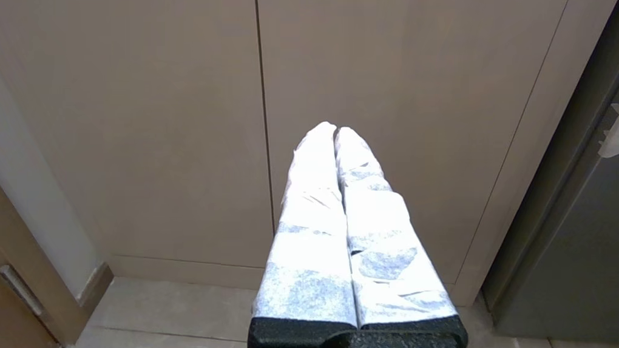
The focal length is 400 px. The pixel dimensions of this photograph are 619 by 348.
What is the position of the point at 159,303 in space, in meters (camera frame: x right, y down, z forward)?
(-0.383, 0.330, 1.007)

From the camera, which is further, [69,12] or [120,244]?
[120,244]

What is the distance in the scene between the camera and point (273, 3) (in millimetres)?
547

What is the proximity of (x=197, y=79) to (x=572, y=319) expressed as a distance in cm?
87.9

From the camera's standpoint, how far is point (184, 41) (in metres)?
0.595

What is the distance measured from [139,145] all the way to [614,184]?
2.595ft

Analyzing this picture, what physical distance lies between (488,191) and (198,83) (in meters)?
0.546

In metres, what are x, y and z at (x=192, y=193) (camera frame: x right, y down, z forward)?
(-0.242, 0.040, 0.811)

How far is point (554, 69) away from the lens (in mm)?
569

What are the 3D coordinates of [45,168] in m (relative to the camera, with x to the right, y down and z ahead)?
(-0.536, -0.012, 0.786)

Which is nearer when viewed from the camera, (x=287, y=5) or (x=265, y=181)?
(x=287, y=5)

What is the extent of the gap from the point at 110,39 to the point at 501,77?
1.966 ft

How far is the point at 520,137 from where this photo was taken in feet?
2.132

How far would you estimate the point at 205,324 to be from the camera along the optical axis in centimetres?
95.8

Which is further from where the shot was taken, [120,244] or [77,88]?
[120,244]

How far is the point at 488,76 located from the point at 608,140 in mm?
185

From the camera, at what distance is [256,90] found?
0.640 metres

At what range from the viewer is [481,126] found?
0.643 meters

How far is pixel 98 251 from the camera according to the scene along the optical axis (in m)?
0.957

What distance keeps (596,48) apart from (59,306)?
1102 mm

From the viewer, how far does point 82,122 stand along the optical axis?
717 millimetres
